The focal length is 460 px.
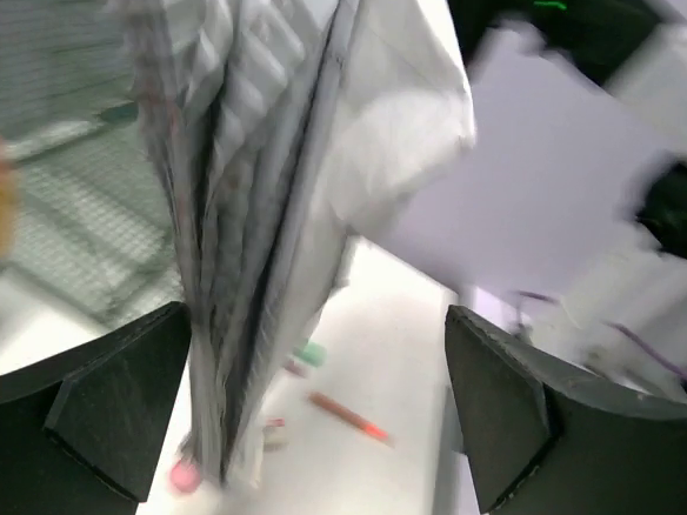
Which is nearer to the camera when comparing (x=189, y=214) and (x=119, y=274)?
(x=189, y=214)

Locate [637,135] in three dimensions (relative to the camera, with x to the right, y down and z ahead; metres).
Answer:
(0.453, -0.188, 0.718)

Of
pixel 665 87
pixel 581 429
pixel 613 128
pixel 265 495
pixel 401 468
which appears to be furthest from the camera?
pixel 613 128

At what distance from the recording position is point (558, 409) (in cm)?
7.5

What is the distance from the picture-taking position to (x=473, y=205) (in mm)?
836

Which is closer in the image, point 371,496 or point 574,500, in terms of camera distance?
point 574,500

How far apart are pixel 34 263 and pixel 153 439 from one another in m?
0.48

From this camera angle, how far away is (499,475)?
100 millimetres

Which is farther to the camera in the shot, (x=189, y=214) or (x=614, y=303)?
(x=614, y=303)

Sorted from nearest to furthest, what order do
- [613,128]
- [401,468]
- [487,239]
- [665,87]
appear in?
1. [665,87]
2. [401,468]
3. [613,128]
4. [487,239]

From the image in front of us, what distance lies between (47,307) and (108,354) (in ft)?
1.50

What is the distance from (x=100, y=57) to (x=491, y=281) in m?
0.78

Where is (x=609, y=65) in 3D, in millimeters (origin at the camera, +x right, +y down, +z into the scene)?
(174, -126, 305)

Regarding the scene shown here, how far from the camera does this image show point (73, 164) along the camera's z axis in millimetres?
637

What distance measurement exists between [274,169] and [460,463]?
0.57 meters

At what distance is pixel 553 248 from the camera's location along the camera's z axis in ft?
2.78

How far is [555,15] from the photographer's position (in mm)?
285

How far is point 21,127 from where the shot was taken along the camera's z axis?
61.8cm

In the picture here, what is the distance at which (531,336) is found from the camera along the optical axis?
1.971 ft

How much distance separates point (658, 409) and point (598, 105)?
0.77m

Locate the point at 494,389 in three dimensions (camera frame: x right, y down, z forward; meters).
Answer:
(0.034, 0.030, 0.103)

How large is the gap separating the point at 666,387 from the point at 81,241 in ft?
3.51

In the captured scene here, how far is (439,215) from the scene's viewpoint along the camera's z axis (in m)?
0.86
